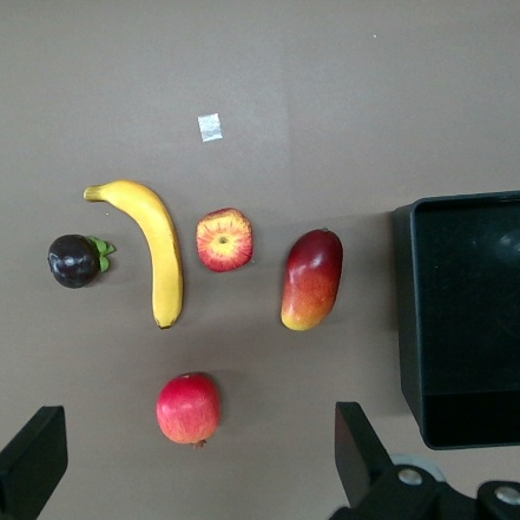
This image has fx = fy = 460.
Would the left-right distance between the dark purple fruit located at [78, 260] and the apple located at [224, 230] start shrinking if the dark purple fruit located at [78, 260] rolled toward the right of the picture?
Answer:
Yes.
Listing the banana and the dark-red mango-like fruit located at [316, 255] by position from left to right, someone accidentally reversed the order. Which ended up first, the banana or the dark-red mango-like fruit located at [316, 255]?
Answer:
The dark-red mango-like fruit.
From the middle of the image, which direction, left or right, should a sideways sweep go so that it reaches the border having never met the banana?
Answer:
Right.
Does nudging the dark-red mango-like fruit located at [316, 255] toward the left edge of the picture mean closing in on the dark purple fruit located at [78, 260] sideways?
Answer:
Yes.
